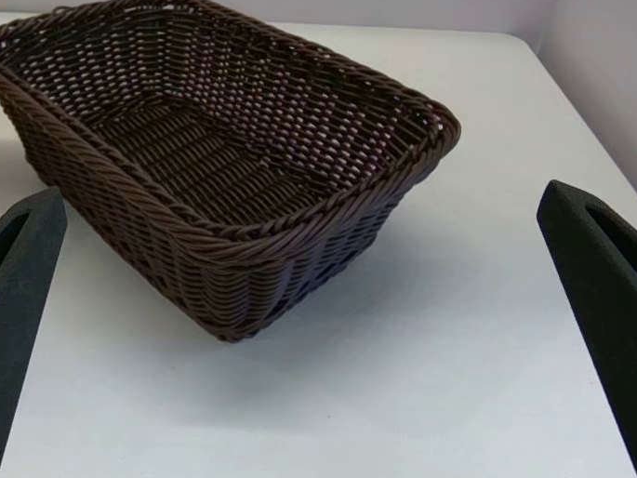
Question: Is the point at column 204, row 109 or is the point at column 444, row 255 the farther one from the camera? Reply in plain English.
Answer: The point at column 204, row 109 sits farther back.

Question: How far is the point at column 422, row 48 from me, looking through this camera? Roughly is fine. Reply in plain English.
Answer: Looks like 64 centimeters.

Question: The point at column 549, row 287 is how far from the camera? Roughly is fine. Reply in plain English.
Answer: Looks like 38 centimeters.

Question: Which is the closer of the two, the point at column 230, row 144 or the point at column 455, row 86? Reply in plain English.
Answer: The point at column 230, row 144 is in front.

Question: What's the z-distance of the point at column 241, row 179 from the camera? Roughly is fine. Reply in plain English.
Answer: Estimated at 42 centimeters.

